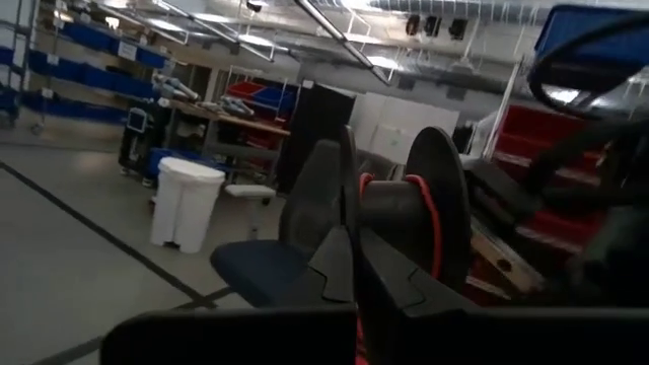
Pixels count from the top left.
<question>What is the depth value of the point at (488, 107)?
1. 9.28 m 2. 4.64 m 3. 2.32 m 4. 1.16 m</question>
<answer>2. 4.64 m</answer>
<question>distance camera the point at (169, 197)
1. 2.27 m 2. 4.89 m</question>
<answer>1. 2.27 m</answer>
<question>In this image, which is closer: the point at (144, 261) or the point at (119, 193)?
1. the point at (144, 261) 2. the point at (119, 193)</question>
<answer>1. the point at (144, 261)</answer>
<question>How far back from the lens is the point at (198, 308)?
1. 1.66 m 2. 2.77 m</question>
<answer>1. 1.66 m</answer>
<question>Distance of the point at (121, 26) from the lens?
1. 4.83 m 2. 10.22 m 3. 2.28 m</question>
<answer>1. 4.83 m</answer>
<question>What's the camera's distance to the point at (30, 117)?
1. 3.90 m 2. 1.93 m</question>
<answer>1. 3.90 m</answer>
